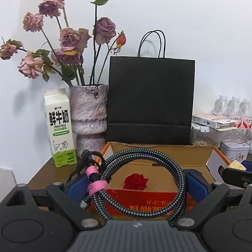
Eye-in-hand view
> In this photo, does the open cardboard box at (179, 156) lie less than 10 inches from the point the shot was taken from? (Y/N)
N
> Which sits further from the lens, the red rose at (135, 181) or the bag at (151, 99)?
the bag
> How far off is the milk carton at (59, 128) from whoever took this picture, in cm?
about 44.8 centimeters
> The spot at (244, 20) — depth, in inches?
about 17.7 inches
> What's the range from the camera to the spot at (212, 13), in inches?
about 18.2 inches
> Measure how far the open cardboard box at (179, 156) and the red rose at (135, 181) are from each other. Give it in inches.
about 7.1 inches
